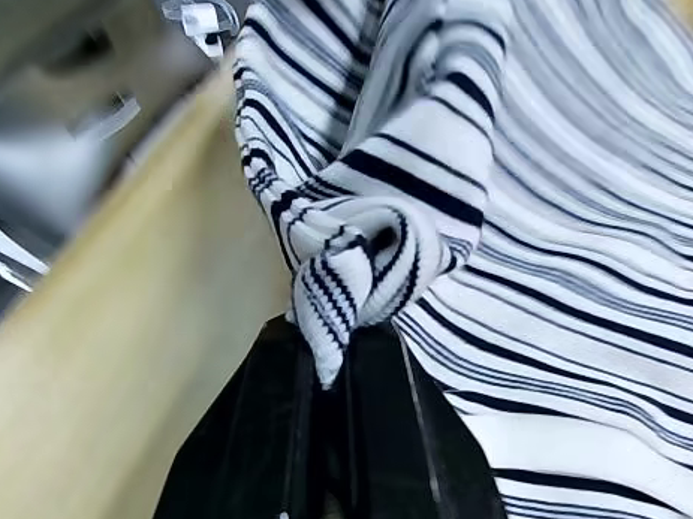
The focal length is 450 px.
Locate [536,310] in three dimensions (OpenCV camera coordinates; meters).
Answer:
(0.061, 0.016, 0.146)

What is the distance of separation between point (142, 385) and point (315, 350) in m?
0.09

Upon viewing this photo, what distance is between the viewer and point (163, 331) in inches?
5.52

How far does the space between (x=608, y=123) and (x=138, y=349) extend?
20.3cm

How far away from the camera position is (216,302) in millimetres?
146

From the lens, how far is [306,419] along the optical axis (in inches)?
2.44

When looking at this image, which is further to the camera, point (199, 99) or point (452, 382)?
point (199, 99)

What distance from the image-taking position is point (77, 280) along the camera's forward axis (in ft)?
0.47

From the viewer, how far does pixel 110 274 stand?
0.15 meters

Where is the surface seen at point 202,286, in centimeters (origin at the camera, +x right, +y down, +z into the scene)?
(-4.7, 0.9, 14.8)

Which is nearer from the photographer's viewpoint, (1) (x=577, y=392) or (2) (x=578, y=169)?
(1) (x=577, y=392)

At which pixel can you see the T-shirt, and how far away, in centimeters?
(579, 204), 17.0 centimeters

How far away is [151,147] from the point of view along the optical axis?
0.17m

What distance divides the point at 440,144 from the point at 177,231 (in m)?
0.10

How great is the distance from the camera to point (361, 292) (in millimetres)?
75

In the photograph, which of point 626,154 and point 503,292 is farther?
point 626,154

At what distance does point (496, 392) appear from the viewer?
130 millimetres

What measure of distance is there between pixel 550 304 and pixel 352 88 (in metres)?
0.09
